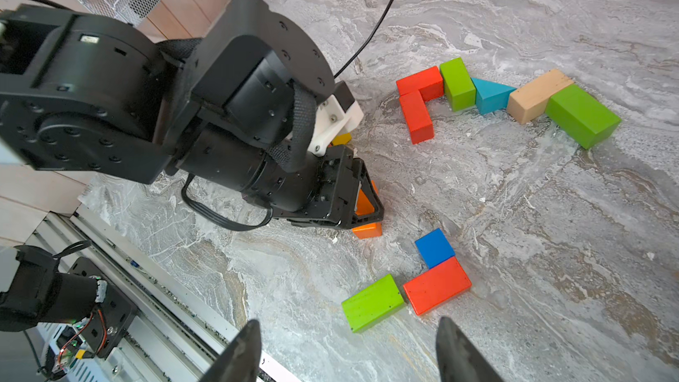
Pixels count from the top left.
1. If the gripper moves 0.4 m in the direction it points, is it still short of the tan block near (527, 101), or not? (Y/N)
N
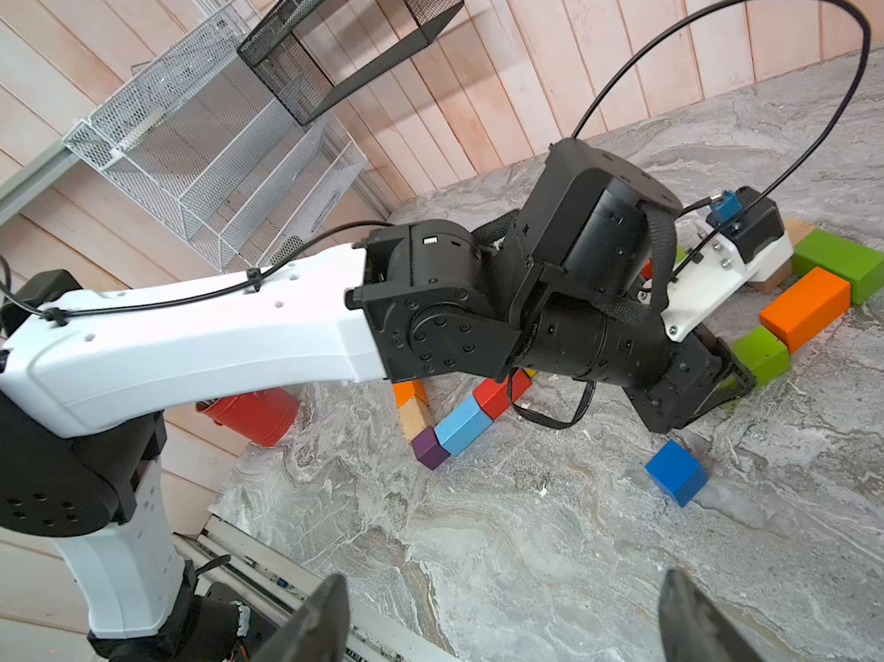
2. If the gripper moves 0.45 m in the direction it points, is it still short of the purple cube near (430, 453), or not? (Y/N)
N
